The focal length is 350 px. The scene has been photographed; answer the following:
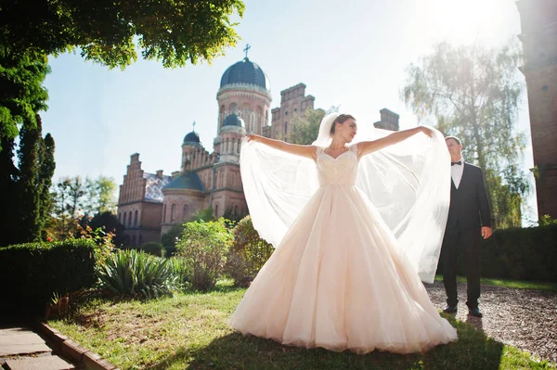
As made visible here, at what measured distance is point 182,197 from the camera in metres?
37.0

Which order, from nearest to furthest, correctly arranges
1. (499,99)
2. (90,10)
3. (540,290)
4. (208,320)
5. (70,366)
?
1. (70,366)
2. (208,320)
3. (90,10)
4. (540,290)
5. (499,99)

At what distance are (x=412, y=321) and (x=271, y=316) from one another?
135 cm

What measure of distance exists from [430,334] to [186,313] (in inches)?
146

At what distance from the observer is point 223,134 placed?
35.8m

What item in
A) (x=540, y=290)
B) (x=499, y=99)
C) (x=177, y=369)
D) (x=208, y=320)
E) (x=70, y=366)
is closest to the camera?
(x=177, y=369)

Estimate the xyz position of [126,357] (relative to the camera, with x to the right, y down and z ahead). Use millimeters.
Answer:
(-1594, 1814, 3684)

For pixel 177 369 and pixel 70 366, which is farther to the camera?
pixel 70 366

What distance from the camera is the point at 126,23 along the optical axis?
671 cm

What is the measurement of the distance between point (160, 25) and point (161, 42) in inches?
16.2

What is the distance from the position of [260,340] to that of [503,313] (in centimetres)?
423

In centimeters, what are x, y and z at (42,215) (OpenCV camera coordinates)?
(-1113, 144, 1652)

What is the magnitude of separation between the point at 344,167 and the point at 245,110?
39.3m

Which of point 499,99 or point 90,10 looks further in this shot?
point 499,99

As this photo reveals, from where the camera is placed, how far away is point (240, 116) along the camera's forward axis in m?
41.6

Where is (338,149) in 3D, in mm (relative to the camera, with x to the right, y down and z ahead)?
(746, -439, 4367)

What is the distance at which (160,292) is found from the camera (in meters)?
7.37

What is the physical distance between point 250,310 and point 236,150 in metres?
33.2

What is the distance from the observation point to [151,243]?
30.0 metres

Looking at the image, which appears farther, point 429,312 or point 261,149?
point 261,149

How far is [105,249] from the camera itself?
9.33 metres

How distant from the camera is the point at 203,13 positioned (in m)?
6.74

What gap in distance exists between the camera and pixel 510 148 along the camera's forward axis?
18.7 meters
